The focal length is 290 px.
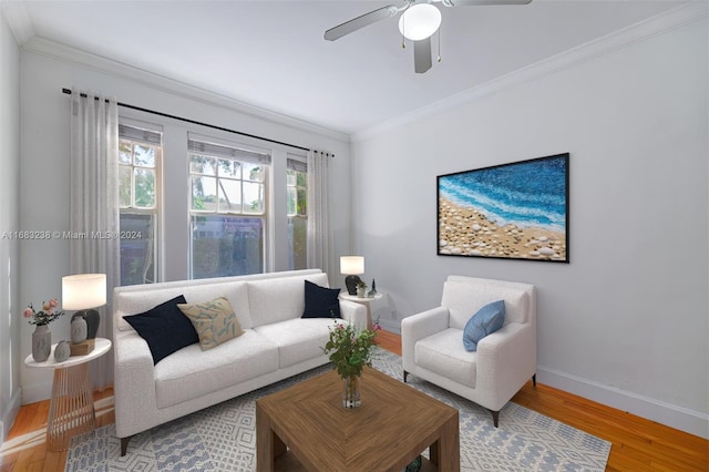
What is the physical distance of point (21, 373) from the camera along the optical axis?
2.40 metres

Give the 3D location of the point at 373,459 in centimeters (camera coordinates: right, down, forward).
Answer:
(8, 94, 124)

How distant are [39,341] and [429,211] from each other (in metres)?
3.62

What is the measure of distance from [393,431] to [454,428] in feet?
1.13

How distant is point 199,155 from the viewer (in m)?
3.38

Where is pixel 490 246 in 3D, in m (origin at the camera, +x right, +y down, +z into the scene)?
(1.42, 0.11, 3.09)

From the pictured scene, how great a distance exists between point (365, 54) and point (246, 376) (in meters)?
2.86

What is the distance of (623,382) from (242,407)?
3068mm

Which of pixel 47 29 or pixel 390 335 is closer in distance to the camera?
pixel 47 29

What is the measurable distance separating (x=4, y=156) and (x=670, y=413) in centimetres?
510

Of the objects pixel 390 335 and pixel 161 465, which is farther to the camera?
pixel 390 335

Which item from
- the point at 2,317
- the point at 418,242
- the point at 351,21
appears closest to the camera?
the point at 351,21

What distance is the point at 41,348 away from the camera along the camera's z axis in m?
1.93

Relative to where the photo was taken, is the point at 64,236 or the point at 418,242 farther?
the point at 418,242

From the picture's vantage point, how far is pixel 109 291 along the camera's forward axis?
2705 mm

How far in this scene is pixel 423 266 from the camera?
148 inches

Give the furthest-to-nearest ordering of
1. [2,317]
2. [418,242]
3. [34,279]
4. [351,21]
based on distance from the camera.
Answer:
[418,242] → [34,279] → [2,317] → [351,21]

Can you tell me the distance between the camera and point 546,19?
2146mm

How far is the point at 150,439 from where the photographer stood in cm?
200

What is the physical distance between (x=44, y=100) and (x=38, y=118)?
16cm

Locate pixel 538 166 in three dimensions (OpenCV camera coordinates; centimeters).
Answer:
(172, -65, 275)

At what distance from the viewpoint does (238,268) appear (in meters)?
3.71

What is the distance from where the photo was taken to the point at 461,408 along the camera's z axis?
236cm
